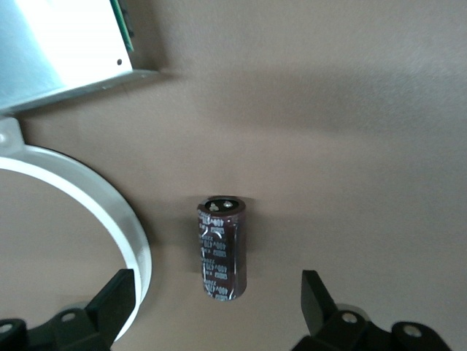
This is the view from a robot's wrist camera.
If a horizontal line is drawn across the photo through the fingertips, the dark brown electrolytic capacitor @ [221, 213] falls above it.
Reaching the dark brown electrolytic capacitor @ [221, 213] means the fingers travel 0.2 cm right, 4.1 cm up and 0.5 cm forward.
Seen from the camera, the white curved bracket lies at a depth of 16.7 cm.
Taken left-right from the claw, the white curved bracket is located 9.8 cm left.
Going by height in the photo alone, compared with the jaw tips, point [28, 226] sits higher.
